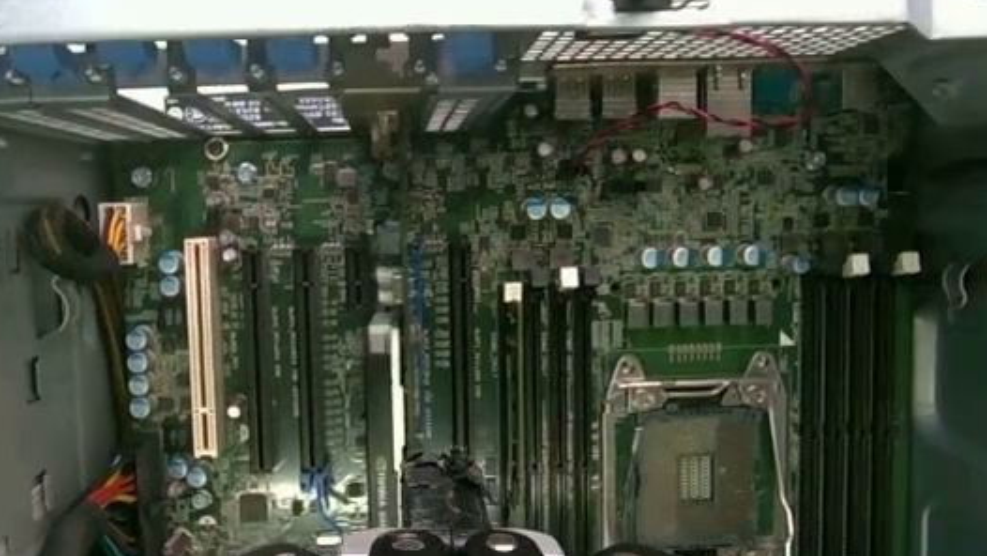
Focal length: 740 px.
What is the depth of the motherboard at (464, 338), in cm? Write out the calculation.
Physical span ≈ 31.2 cm
Opposite edges: (128, 338), (901, 338)
Span in pixels = 901 − 128 = 773 px
Distance from the camera = focal length × physical span ÷ span in pixels = 740 × 31.2 ÷ 773 = 29.9 cm
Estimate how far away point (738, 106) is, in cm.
26.7
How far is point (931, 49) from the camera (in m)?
0.222
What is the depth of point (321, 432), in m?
0.300
